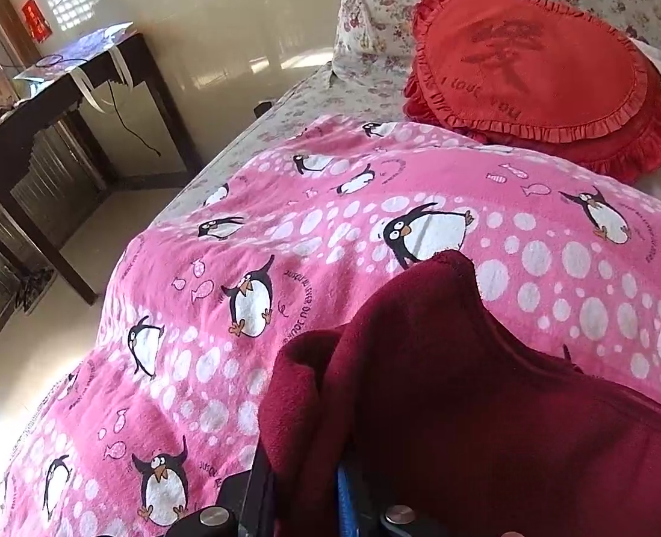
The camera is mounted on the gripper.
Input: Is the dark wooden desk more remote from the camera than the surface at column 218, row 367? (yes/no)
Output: yes
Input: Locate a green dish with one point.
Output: not in frame
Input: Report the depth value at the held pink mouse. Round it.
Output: not in the image
